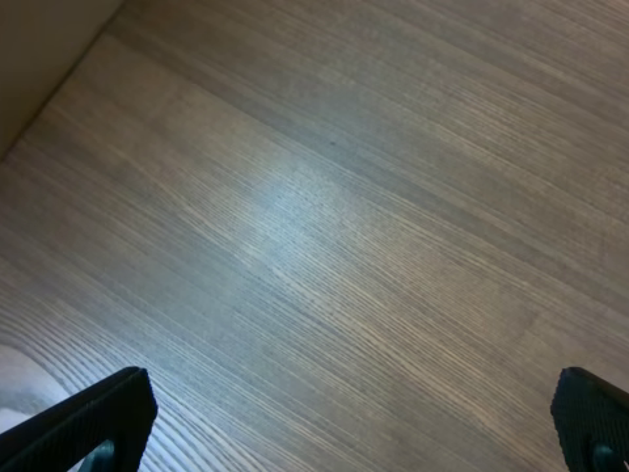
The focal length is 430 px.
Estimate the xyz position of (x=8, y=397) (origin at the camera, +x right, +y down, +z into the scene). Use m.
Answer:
(-0.258, 0.137, 0.384)

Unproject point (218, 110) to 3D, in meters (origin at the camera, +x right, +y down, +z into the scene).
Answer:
(-0.086, -0.113, 0.395)

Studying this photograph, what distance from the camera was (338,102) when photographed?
0.38 m

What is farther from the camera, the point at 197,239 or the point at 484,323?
the point at 197,239

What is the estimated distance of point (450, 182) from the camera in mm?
351

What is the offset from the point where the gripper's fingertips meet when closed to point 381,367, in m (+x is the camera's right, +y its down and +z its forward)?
(0.046, 0.071, 0.241)

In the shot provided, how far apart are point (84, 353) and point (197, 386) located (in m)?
0.10

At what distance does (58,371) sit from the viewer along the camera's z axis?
380 millimetres

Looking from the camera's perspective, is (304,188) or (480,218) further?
(304,188)

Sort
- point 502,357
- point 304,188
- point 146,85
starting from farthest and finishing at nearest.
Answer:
point 146,85 > point 304,188 > point 502,357

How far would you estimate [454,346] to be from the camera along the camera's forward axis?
32.9cm

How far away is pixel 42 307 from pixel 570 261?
1.474ft

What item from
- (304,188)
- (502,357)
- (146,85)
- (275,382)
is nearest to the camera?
(502,357)

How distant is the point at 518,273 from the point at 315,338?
0.569 feet

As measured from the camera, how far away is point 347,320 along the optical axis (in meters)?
0.35

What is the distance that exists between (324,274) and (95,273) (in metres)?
0.20

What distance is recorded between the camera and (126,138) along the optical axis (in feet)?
1.33

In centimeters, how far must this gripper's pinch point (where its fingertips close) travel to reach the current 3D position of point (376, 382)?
25.7

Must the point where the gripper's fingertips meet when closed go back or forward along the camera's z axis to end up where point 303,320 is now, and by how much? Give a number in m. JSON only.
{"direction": "forward", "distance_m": 0.258}

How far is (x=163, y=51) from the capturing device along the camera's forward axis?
1.361 ft

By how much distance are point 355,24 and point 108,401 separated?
388 millimetres

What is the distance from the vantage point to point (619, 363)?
0.31 meters

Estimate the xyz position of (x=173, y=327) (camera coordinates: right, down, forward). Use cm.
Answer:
(-11.7, 7.7, 36.9)

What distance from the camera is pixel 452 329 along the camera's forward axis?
0.33m

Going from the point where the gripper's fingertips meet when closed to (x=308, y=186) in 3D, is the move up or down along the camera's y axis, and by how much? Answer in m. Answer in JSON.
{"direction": "up", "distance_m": 0.076}

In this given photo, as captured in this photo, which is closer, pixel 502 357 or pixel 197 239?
pixel 502 357

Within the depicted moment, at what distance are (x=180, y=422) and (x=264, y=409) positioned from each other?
0.07 meters
